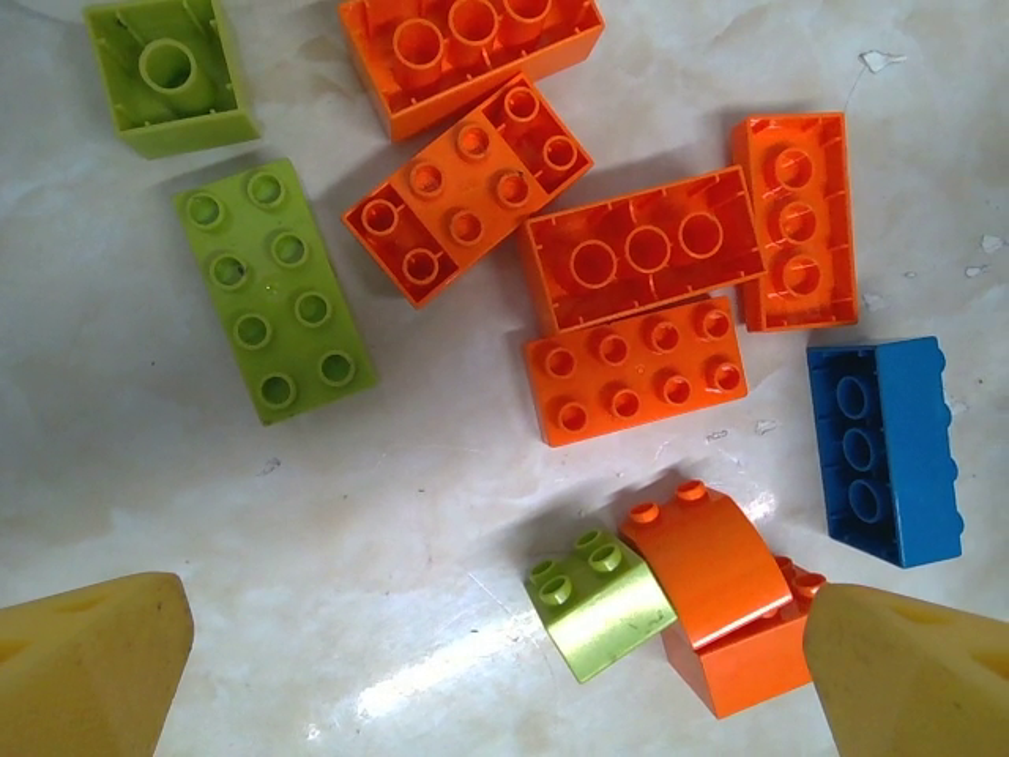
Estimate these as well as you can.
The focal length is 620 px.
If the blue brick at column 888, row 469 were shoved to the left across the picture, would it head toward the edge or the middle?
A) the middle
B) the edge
A)
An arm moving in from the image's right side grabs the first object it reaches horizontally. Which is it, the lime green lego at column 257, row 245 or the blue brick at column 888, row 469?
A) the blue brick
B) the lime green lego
A)
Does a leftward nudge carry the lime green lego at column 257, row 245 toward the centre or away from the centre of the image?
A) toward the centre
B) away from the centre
B)
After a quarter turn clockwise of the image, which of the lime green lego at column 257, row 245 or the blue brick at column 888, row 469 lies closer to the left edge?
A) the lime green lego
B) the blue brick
B)
